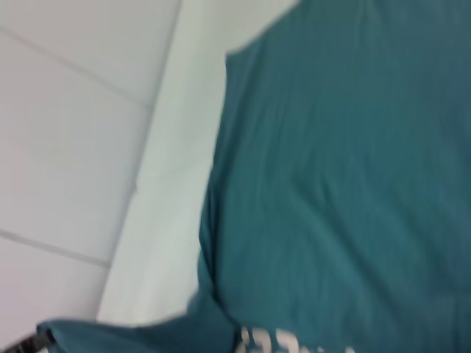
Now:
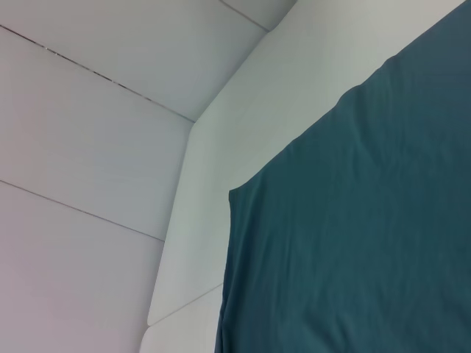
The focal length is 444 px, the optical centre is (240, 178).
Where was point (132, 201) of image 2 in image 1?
[123, 62]
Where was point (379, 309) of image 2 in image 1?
[363, 173]
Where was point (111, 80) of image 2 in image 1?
out of view
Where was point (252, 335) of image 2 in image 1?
[239, 194]
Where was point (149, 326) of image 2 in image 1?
[137, 188]
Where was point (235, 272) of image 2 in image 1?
[227, 137]
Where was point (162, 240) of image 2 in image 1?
[154, 106]
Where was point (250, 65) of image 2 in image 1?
out of view
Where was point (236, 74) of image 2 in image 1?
out of view
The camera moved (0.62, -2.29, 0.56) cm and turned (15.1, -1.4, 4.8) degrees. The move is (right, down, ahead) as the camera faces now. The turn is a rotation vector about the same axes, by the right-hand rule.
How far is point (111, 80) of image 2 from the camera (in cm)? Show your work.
Match in image 1: out of view, so can't triangulate
Depth by eye: about 124.0 cm
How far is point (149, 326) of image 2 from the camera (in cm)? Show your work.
Match in image 1: (137, 188)
Lens distortion: small
Corrected for the turn = (137, 188) rotated by (-15.1, 1.4, -4.8) degrees = (150, 317)
Disparity in y = 317 - 326 = -9 px, too small to triangulate
Depth by eye: about 98.7 cm
